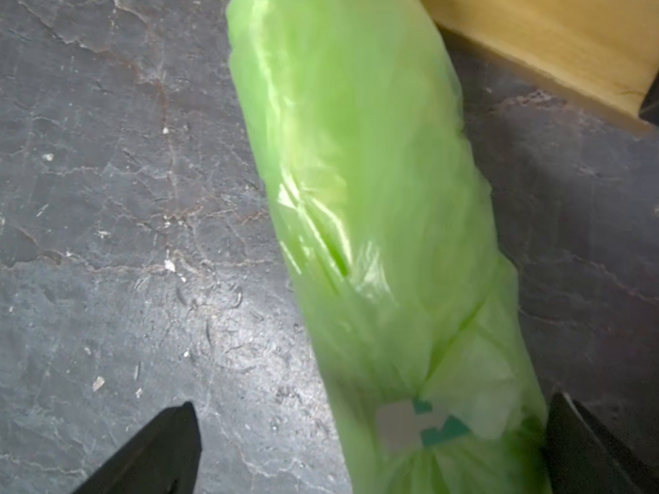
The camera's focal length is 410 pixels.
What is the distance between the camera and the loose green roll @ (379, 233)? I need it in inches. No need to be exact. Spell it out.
three inches

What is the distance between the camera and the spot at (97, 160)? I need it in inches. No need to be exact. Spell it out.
seven inches

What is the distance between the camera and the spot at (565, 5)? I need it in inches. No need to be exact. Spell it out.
four inches

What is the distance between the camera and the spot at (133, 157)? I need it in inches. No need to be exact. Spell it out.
seven inches

